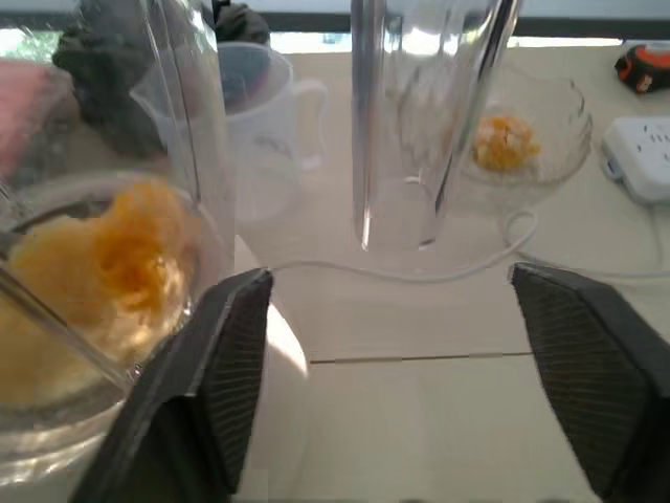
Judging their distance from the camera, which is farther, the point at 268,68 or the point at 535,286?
the point at 268,68

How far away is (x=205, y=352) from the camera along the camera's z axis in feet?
0.207

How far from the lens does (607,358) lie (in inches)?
2.58

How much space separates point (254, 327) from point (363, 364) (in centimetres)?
19.8

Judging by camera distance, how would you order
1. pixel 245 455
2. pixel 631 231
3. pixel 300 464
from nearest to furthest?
pixel 245 455, pixel 300 464, pixel 631 231

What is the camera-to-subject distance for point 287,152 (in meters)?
0.312

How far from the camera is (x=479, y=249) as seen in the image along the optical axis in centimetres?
32.4

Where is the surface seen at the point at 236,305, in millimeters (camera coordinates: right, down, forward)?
(-17, 10, 75)

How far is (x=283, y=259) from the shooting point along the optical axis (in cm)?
31.4

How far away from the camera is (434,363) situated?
26.9 centimetres

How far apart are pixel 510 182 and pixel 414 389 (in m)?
0.198

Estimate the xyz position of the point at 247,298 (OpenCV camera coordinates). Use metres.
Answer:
(-0.016, 0.009, 0.080)

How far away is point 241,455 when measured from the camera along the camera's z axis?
7.1 cm

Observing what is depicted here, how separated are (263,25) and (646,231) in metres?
0.416

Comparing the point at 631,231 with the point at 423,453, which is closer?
the point at 423,453

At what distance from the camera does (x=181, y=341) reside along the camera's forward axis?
2.59 inches

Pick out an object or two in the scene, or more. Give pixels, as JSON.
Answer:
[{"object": "orange segments", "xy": [116, 262]}]

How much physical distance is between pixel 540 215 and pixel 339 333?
0.206 m
